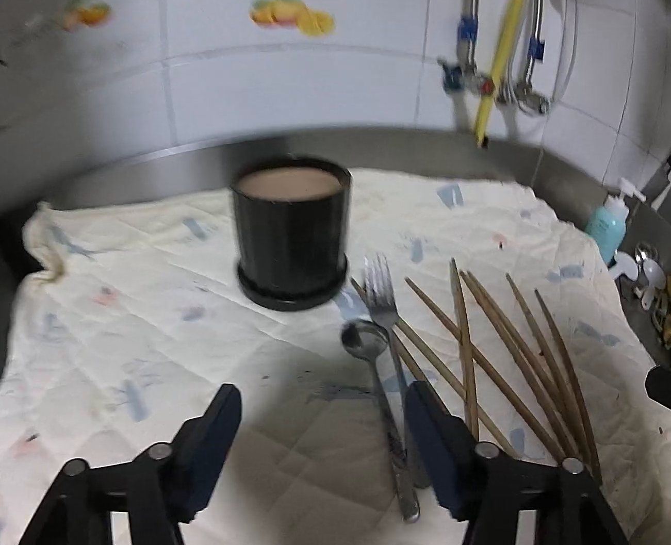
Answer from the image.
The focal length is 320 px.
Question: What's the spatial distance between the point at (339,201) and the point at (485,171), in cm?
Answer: 38.7 cm

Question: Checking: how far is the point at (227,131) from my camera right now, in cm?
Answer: 35.3 cm

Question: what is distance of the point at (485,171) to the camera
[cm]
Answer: 50.1 cm

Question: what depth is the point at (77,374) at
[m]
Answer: 0.209 m

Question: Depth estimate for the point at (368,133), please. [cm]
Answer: 39.4 cm

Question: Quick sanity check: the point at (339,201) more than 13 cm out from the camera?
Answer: Yes

